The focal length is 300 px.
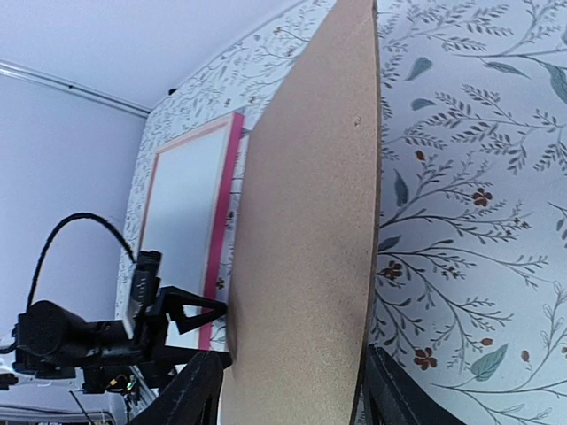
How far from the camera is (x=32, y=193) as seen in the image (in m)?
0.649

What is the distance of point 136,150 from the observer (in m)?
0.889

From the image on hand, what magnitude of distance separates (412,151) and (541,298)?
0.154m

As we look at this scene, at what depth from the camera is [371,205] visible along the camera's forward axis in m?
0.108

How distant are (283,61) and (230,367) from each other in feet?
1.292

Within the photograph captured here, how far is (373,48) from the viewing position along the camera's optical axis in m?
0.120

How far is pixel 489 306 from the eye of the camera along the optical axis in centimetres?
16.8

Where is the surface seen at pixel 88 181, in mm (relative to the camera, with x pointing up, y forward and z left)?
(90, 775, 593)

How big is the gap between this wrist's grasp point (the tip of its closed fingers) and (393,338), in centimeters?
15.5

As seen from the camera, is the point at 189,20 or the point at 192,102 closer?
the point at 189,20

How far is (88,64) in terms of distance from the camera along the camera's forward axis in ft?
2.038

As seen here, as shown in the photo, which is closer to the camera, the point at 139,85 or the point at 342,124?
the point at 342,124

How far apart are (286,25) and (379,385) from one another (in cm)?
47.2

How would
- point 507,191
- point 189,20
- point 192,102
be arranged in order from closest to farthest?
point 507,191 < point 189,20 < point 192,102

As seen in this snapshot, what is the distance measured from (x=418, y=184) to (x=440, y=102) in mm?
75

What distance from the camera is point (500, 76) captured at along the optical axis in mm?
182

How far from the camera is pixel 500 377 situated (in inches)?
5.84

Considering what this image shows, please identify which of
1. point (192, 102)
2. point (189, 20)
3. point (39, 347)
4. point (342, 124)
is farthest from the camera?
point (192, 102)

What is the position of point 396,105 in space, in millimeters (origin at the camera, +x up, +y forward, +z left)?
(96, 252, -102)

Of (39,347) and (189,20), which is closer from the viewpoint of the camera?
(39,347)

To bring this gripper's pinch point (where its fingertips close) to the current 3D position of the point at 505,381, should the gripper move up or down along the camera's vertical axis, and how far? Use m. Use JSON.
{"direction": "down", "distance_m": 0.064}

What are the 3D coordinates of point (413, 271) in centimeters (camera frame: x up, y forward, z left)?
(-4.7, 21.6, -9.9)

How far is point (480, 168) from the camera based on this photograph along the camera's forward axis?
19.0cm

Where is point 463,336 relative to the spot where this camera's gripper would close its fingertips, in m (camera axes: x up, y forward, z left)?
(-0.036, 0.083, -0.125)

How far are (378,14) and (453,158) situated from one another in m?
0.198

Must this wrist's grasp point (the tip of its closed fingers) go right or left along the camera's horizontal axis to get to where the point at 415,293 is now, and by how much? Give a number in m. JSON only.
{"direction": "right", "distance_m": 0.098}

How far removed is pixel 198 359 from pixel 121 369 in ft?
2.382
